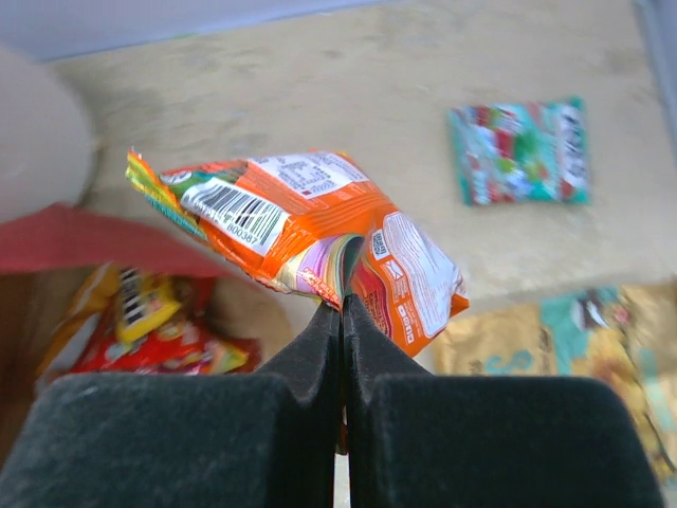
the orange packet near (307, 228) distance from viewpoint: 14 centimetres
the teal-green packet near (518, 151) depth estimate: 49 centimetres
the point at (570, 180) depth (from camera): 48 centimetres
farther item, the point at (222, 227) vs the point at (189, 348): The point at (189, 348)
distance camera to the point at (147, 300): 42 centimetres
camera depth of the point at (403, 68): 56 centimetres
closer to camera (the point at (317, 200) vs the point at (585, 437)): The point at (585, 437)
